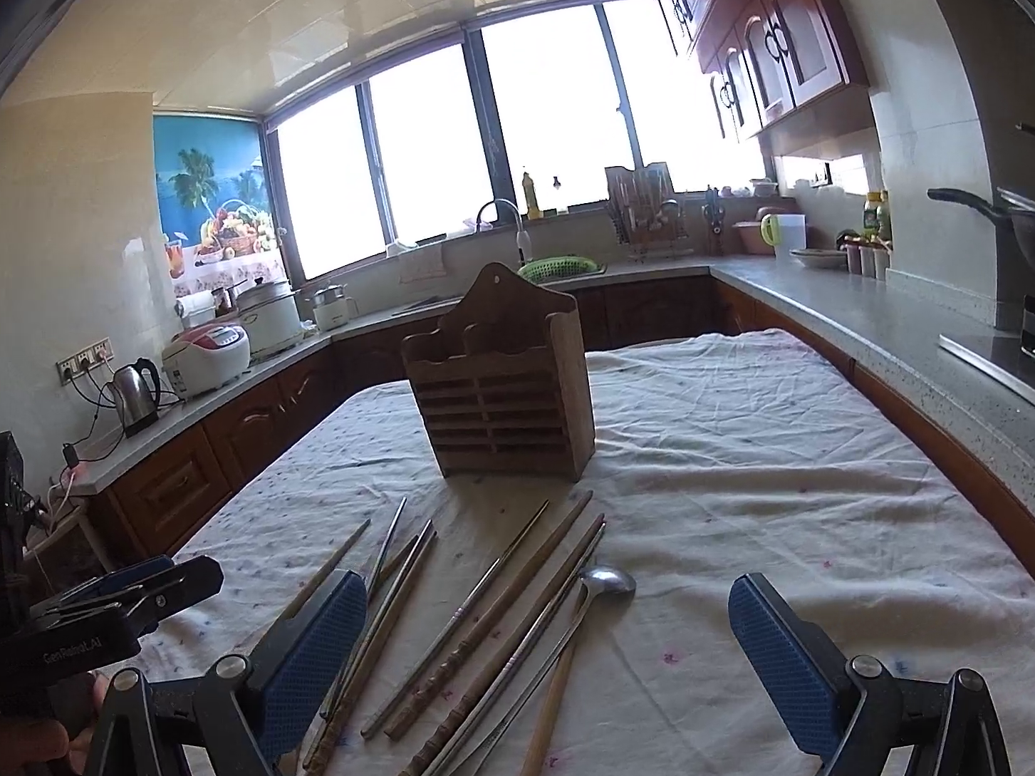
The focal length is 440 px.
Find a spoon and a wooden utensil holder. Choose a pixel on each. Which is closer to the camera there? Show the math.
Spoon: at (601, 580), depth ≈ 24.6 cm
Wooden utensil holder: at (498, 380), depth ≈ 34.9 cm
Depths: 24.6 < 34.9
Closer: spoon
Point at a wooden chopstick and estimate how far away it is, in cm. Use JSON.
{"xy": [483, 628], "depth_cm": 23.6}
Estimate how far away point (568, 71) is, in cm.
153.9
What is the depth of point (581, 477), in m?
0.375
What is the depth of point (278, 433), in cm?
126.8
